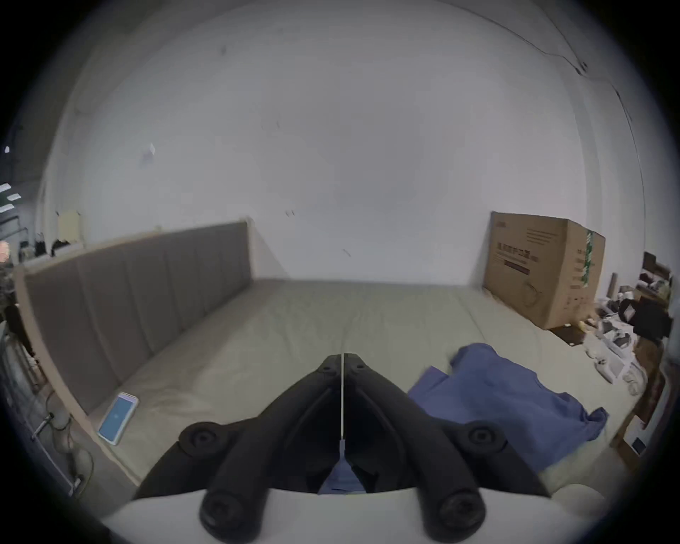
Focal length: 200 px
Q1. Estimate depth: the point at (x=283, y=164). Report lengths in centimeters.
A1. 103.0 centimeters

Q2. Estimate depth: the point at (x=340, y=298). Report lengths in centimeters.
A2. 94.0 centimeters

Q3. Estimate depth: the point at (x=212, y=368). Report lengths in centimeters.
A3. 44.0 centimeters

